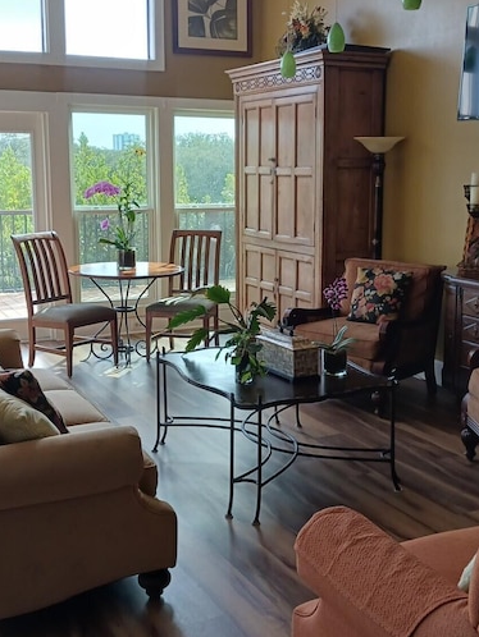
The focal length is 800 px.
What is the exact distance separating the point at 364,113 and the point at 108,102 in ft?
7.63

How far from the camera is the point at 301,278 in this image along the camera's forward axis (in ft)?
19.2

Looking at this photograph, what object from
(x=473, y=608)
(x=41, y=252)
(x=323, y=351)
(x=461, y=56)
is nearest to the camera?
(x=473, y=608)

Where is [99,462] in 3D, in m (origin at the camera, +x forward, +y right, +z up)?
(2.56, -0.44, -0.46)

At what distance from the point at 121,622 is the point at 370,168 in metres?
3.88

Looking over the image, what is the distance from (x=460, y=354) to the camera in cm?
471

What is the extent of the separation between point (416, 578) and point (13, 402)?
1483 mm

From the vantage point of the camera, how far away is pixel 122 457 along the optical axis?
260 cm

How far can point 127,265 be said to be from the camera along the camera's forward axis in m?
5.98

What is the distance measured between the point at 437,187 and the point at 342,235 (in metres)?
0.75

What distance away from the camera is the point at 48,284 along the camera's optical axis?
6.18m

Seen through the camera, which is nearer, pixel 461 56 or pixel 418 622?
pixel 418 622

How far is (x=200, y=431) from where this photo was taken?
4.47 metres

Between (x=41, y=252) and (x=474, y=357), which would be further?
(x=41, y=252)

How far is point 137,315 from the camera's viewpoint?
22.4 feet

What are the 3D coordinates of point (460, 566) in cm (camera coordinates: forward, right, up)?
(206, 57, -64)

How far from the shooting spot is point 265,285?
249 inches

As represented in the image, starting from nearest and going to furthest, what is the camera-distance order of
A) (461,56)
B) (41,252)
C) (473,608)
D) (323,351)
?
(473,608) → (323,351) → (461,56) → (41,252)

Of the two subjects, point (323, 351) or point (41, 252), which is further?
point (41, 252)

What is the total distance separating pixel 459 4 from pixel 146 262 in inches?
123

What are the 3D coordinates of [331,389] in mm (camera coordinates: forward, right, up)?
(3497, 402, -310)

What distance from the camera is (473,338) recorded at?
454 centimetres

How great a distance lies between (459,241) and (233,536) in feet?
9.07
